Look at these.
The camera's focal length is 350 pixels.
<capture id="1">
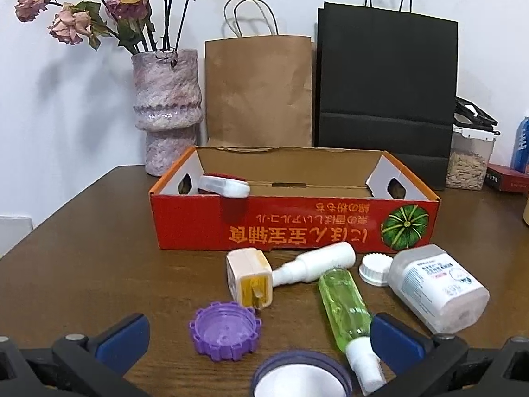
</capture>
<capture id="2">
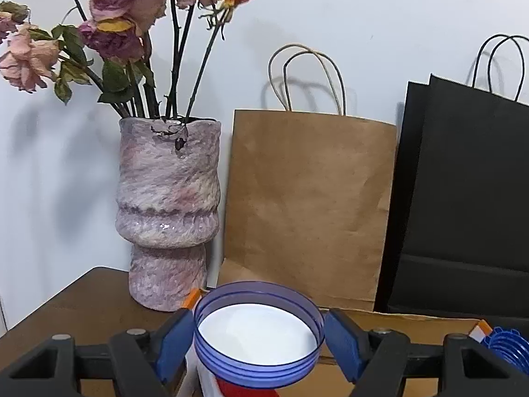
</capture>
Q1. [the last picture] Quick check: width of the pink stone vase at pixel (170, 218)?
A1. 12 cm

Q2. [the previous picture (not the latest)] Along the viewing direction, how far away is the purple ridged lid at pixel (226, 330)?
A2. 26 cm

